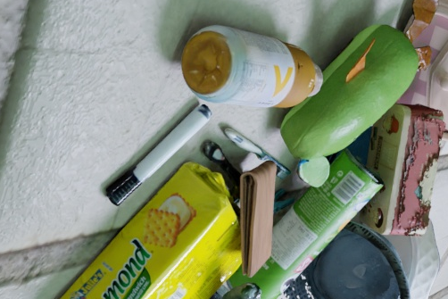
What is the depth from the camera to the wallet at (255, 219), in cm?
90.7
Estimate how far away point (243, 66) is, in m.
0.754
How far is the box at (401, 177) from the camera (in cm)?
107.2
